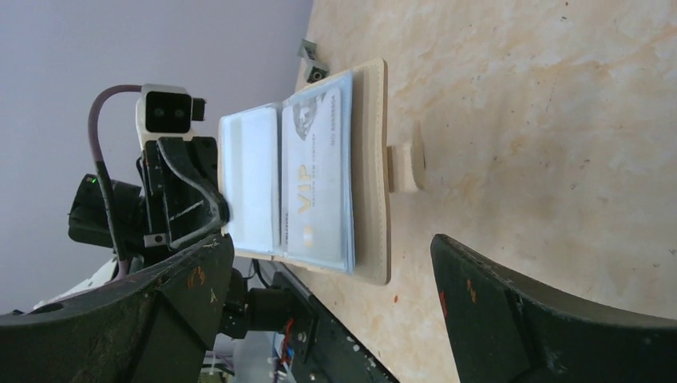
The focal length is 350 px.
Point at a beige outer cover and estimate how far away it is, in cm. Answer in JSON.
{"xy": [370, 179], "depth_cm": 16.2}
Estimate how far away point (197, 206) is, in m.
0.275
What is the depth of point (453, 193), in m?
0.280
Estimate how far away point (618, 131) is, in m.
0.181
